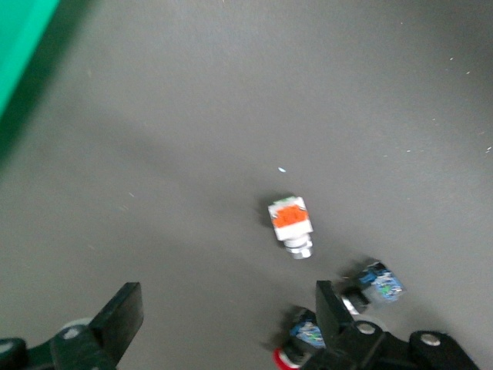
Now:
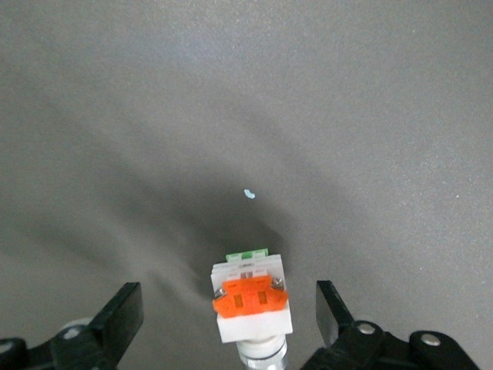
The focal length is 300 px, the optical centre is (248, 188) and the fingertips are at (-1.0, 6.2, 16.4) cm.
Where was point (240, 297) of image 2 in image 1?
[284, 216]
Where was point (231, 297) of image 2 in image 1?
[281, 217]
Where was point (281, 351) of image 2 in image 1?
[307, 244]
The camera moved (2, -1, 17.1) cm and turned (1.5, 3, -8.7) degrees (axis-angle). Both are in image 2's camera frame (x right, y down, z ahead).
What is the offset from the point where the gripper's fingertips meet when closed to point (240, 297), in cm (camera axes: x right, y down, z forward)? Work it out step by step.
In image 1: (284, 216)
Lens distortion: small
With the camera's turn undone = (284, 216) rotated by (-1.5, -3, 8.7) degrees = (263, 228)
Shift in y = 228 − 297 = -69 px
Pixels from centre = 228 − 188 = 40 px
Depth = (focal length × move down − pixels from centre × move ahead) / shift = (300 × (-1) − 40 × 17.1) / (-69) = (-300 − 684) / (-69) = -984 / (-69) = 14.3 cm
Right of the camera = (x − centre x) × depth / focal length = (240 − 248) × 14.3 / 300 = -0.4 cm
Down from the camera = (y − centre y) × depth / focal length = (297 − 188) × 14.3 / 300 = 5.2 cm
From the fingertips = (right, down, depth) − fingertips = (-0.4, 5.2, 14.3) − (-1.0, 6.2, 16.4) = (0.6, -1.0, -2.1) cm
Is that point where the fingertips would close? maybe
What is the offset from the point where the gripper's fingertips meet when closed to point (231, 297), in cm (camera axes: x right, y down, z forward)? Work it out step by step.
In image 1: (281, 217)
Lens distortion: small
With the camera's turn undone = (281, 217) rotated by (-1.5, -3, 8.7) degrees = (260, 228)
Shift in y = 228 − 297 = -69 px
Pixels from centre = 228 − 188 = 40 px
Depth = (focal length × move down − pixels from centre × move ahead) / shift = (300 × (-1) − 40 × 17.1) / (-69) = (-300 − 684) / (-69) = -984 / (-69) = 14.3 cm
Right of the camera = (x − centre x) × depth / focal length = (231 − 248) × 14.3 / 300 = -0.8 cm
Down from the camera = (y − centre y) × depth / focal length = (297 − 188) × 14.3 / 300 = 5.2 cm
From the fingertips = (right, down, depth) − fingertips = (-0.8, 5.2, 14.3) − (-1.0, 6.2, 16.4) = (0.2, -1.0, -2.1) cm
Is that point where the fingertips would close? maybe
